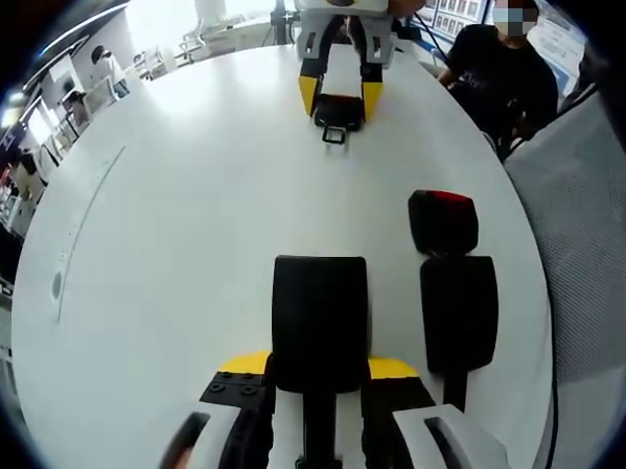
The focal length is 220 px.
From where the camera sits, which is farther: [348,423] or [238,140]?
[238,140]

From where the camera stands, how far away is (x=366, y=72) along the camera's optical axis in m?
0.18

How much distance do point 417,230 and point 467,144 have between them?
7.60 inches

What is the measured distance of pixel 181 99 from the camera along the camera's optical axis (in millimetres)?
299

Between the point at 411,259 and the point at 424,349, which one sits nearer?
the point at 424,349

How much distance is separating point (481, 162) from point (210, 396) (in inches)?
12.96

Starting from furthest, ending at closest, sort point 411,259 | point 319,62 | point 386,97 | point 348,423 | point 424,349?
point 386,97, point 319,62, point 411,259, point 424,349, point 348,423

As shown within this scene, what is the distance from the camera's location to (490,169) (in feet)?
0.68

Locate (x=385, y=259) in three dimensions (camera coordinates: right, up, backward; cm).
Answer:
(5.2, -1.8, -15.5)

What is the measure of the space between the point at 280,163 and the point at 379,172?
92 millimetres

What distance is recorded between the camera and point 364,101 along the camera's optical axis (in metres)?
0.20

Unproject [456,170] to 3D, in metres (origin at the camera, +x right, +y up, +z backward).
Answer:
(0.156, 0.073, -0.200)

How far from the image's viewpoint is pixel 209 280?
0.15m

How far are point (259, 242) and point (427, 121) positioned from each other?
263 mm

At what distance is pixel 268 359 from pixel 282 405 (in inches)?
2.03

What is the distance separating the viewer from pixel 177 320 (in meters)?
0.13

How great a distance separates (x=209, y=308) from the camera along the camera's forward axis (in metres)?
0.14

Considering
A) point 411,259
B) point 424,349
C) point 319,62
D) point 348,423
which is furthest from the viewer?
point 319,62

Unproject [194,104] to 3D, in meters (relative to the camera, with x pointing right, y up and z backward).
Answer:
(-0.189, 0.213, -0.277)

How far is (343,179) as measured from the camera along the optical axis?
0.19 metres

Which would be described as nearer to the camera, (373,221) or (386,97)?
(373,221)

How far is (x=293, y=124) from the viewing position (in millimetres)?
229

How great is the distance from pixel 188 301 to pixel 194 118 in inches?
10.08
